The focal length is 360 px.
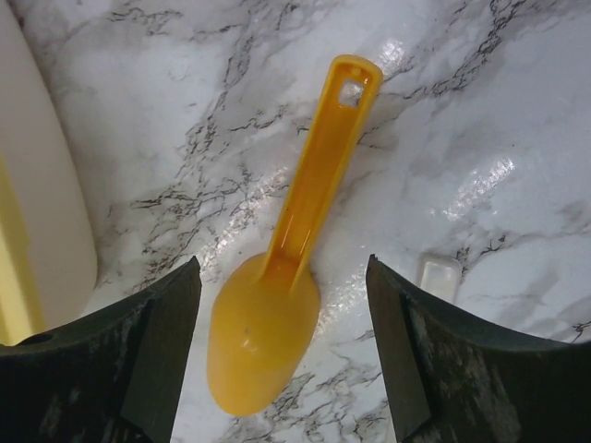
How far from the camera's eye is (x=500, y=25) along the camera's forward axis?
16.2 centimetres

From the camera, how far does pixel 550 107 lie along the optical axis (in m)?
0.168

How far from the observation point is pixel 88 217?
230 millimetres

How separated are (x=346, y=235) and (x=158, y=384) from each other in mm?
125

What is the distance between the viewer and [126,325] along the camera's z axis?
0.087m

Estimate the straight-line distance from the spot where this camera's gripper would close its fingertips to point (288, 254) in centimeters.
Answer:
5.1

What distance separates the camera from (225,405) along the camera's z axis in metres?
0.231

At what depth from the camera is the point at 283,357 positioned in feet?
0.616

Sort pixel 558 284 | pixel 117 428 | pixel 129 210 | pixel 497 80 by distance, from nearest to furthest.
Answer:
pixel 117 428
pixel 497 80
pixel 558 284
pixel 129 210

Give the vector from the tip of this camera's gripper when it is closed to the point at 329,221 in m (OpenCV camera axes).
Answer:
(0.023, -0.021, 0.053)

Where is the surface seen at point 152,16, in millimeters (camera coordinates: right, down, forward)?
(-76, -109, 188)

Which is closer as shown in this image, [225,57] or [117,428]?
[117,428]

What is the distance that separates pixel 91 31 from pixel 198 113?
73 mm

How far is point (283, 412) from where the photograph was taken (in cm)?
24.4

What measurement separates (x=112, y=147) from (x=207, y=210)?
0.068 metres

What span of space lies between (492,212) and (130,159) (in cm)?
20.3

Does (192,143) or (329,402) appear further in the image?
(329,402)

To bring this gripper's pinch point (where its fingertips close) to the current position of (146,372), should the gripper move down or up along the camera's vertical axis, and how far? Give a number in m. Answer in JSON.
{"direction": "down", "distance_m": 0.020}

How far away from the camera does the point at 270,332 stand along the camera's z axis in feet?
0.593

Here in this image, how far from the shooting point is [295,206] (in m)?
0.189

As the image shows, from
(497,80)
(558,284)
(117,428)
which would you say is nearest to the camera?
(117,428)

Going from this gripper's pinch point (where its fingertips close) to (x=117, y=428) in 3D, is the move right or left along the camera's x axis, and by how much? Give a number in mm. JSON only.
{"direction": "left", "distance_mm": 35}

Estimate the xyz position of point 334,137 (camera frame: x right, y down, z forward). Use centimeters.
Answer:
(1.8, -4.2, 17.8)

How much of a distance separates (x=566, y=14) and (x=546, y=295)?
0.136 m

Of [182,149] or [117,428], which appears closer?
[117,428]

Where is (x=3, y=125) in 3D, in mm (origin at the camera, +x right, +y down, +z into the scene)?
(-128, -43, 155)

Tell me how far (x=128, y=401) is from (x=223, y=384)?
136 millimetres
